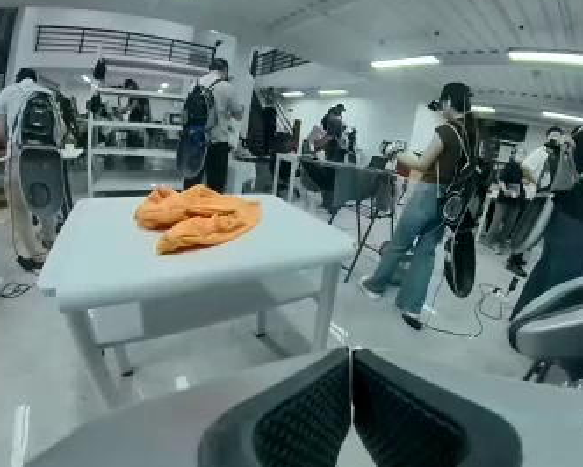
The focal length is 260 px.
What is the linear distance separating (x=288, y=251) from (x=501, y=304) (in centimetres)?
224.9

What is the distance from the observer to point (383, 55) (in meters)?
3.987

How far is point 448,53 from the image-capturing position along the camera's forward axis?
312.7 cm

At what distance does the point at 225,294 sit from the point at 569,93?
18.852 feet

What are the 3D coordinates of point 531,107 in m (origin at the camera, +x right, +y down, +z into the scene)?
(4.483, -2.437, 3.459)

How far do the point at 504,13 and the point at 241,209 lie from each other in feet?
10.894

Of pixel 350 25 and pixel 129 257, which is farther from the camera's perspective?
pixel 350 25

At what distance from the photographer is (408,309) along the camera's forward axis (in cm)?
170.2

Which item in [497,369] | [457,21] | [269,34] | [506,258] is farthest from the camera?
[269,34]

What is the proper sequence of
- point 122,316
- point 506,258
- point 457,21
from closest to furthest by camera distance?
point 122,316, point 457,21, point 506,258

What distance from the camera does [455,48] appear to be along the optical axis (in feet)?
9.443

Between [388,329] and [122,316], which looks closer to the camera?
[122,316]

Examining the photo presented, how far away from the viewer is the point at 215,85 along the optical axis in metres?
2.339

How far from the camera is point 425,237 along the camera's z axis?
1.584 meters

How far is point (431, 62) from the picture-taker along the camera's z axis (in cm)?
283.0

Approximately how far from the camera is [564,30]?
1382mm

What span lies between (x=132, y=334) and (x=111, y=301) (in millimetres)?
196

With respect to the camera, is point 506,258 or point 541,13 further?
point 506,258

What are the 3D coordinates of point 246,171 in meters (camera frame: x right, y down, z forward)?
(-0.561, -0.761, 3.244)

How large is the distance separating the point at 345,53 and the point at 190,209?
5.045 m

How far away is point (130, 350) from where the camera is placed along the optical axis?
122.1cm

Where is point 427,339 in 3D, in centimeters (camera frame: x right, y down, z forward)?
(84.0, 69.4, 147.8)

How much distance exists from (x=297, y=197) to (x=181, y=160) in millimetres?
2620
